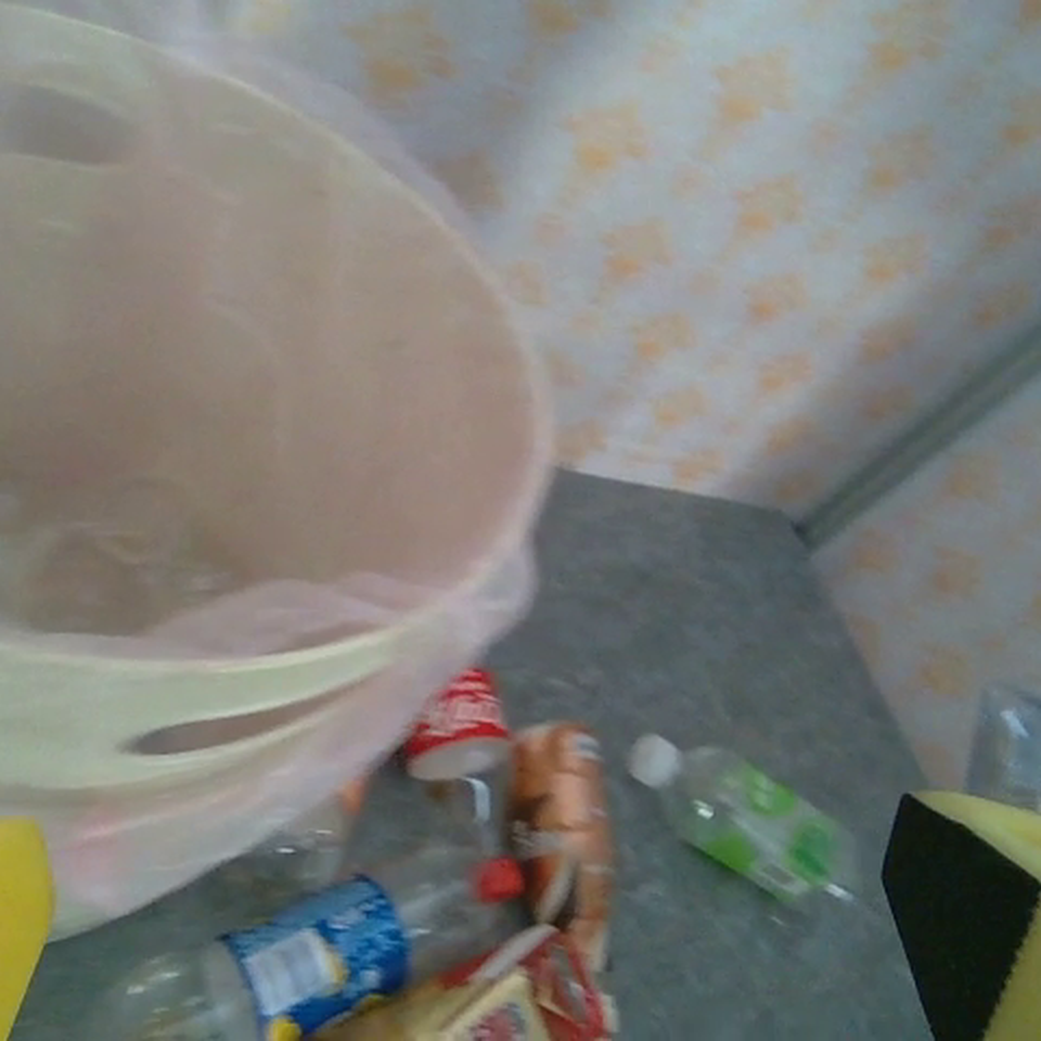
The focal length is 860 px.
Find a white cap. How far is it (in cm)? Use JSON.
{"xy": [653, 760], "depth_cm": 57.2}
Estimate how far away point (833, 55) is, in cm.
51.4
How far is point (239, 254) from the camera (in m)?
0.366
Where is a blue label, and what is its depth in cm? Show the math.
Position in the image: (330, 955)
Opposite edges: (253, 991), (401, 924)
Span in pixels = √((401 − 253)² + (991 − 924)²) = 162 px
Actual span ≈ 7.3 cm
Distance = focal length × actual span / span in pixels = 860 × 7.3 / 162 = 38.8 cm
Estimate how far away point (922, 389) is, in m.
0.807
